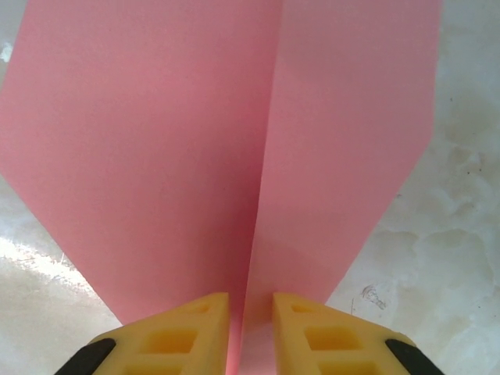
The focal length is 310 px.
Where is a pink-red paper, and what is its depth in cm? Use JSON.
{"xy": [143, 108], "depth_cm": 9.4}
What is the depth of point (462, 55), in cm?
11.8
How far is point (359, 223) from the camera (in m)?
0.118
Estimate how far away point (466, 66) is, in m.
0.119
